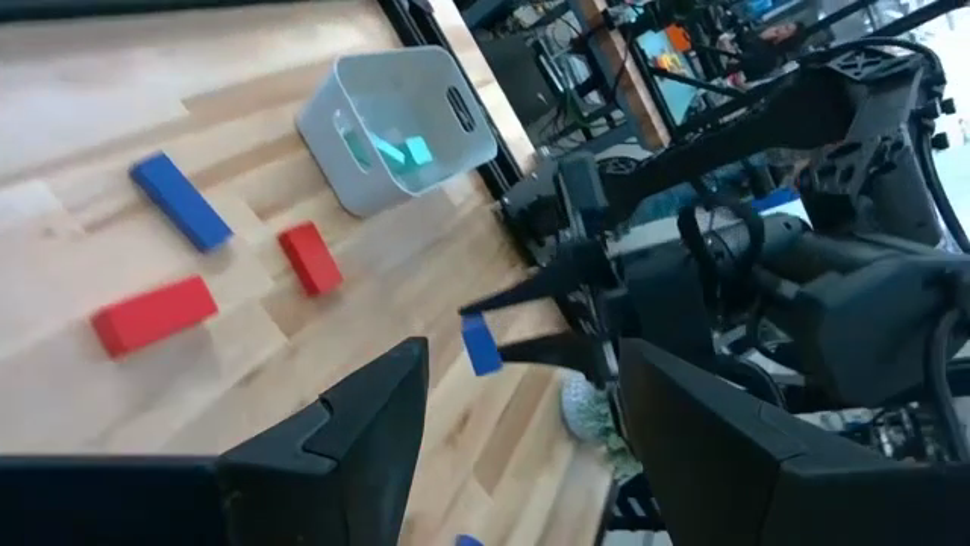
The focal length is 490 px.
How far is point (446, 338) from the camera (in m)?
0.545
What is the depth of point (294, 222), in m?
0.439
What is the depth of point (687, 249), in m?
0.303
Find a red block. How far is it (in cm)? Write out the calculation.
Location: (146, 317)
Edges: (145, 293), (163, 337)
Size in pixels = √((163 − 145)² + (337 − 293)²) = 48 px
Physical size ≈ 3.0 cm
Depth = focal length × physical size / size in pixels = 490 × 3.0 / 48 = 30.6 cm
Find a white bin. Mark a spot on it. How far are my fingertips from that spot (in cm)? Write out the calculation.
Where the fingertips would meet: pixel (534, 363), depth ≈ 11.0 cm
White bin: pixel (391, 103), depth ≈ 56.9 cm
Ahead = object depth − fingertip depth = 56.9 − 11.0 = 45.9 cm
Right of the fingertips ≈ -12.2 cm
Down from the fingertips ≈ -22.1 cm
Distance = √(ahead² + right² + down²) = √(45.9² + (-12.2)² + (-22.1)²) = 52.4 cm
